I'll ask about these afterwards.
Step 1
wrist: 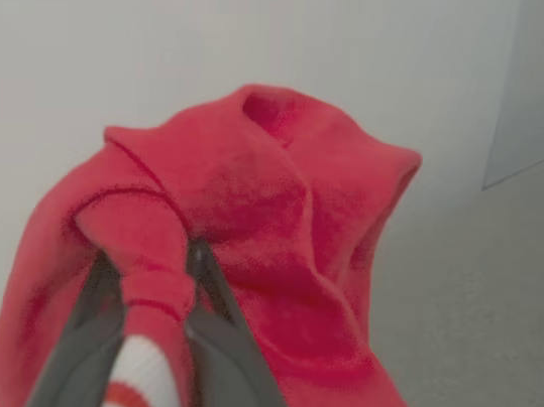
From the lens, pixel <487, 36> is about 68 cm away.
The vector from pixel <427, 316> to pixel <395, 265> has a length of 7 cm.
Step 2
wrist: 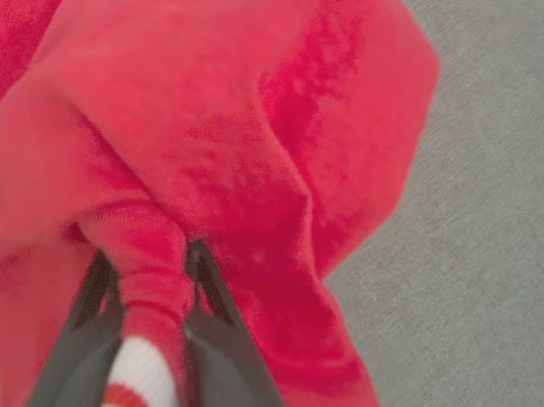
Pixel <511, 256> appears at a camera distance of 27 cm.
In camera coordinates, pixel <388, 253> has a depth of 25 cm.
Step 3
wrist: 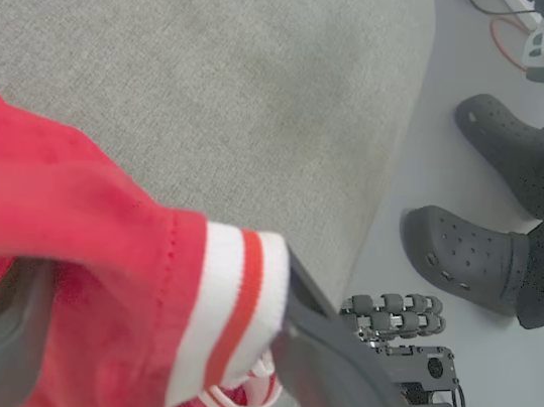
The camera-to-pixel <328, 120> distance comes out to 37 cm.
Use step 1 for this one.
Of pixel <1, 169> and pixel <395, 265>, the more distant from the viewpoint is pixel <395, 265>.
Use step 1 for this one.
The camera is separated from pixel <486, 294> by 54 cm.
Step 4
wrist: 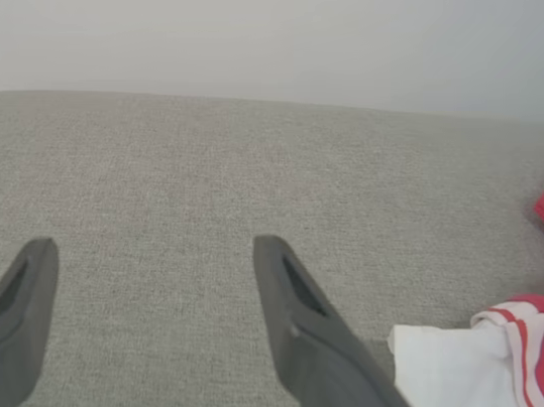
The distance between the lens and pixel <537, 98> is 71 cm.
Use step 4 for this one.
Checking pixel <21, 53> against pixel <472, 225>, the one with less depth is pixel <472, 225>.
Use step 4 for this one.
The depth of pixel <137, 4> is 54 cm.
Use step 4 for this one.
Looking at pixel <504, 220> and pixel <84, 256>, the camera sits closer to pixel <84, 256>.
